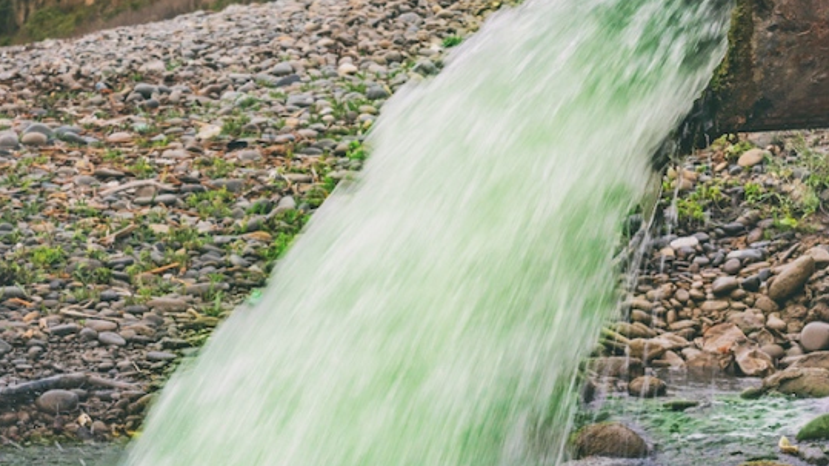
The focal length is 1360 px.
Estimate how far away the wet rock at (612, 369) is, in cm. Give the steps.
Edges: (589, 364), (631, 367)
Actual size ~ 22.6 cm
Size in pixels = sqrt((631 - 589)**2 + (367 - 364)**2) = 42 px
Distance = focal length * actual size / size in pixels = 1360 * 22.6 / 42 = 731.8 cm
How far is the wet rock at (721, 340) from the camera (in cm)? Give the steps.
Edges: (702, 338), (746, 338)
Actual size ~ 24.7 cm
Size in pixels = 746 - 702 = 44 px
Distance = focal length * actual size / size in pixels = 1360 * 24.7 / 44 = 763.5 cm
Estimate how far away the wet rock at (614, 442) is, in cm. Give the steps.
Edges: (569, 443), (647, 444)
Actual size ~ 32.8 cm
Size in pixels = sqrt((647 - 569)**2 + (444 - 443)**2) = 78 px
Distance = focal length * actual size / size in pixels = 1360 * 32.8 / 78 = 571.9 cm
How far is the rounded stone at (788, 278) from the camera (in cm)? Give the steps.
Edges: (768, 296), (814, 260)
Actual size ~ 33.8 cm
Size in pixels = sqrt((814 - 768)**2 + (296 - 260)**2) = 58 px
Distance = focal length * actual size / size in pixels = 1360 * 33.8 / 58 = 792.6 cm
